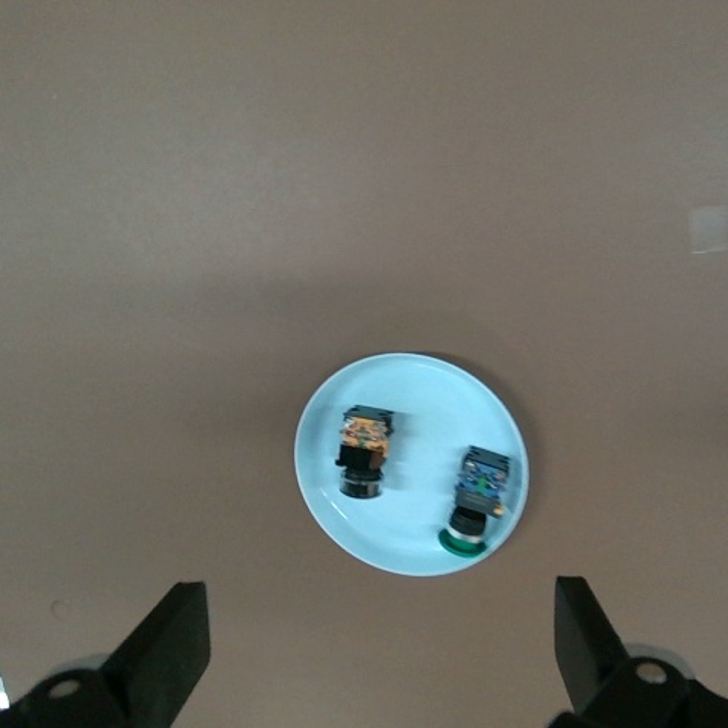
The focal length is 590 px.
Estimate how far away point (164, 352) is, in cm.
49.7
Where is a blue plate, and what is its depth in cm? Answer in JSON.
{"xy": [446, 413], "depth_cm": 45.3}
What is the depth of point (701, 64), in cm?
36.6
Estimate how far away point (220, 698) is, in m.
0.574
